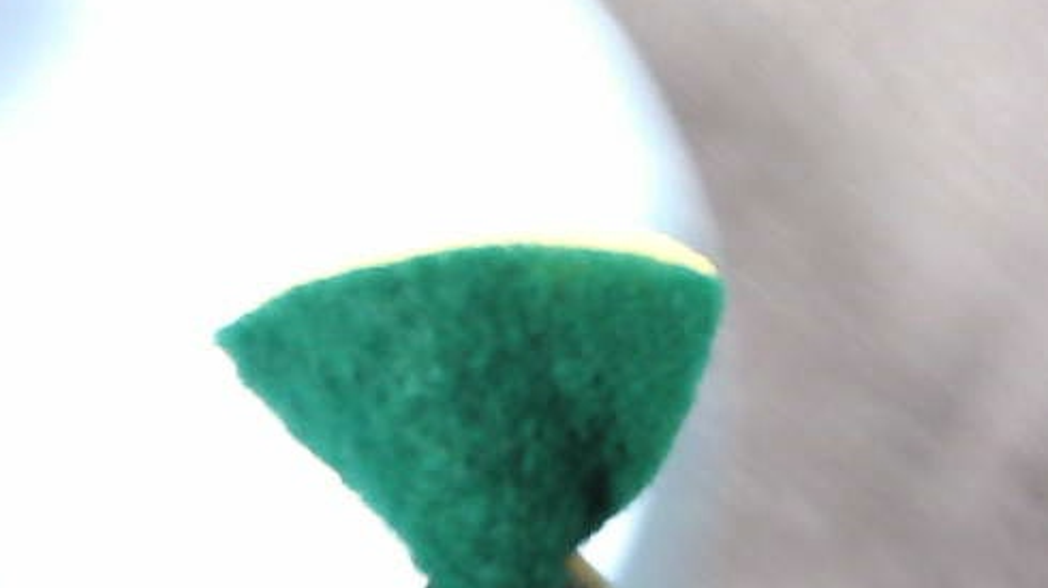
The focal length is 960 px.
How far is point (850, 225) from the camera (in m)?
0.273
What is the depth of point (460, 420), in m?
0.100
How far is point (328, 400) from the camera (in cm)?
10.4
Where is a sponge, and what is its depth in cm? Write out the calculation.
Pixel: (499, 390)
Edge pixels: (364, 499), (643, 248)
Apparent size = √((643 - 364)² + (499 - 248)²) = 375 px
Physical size ≈ 4.3 cm
Distance = focal length × physical size / apparent size = 960 × 4.3 / 375 = 11.0 cm
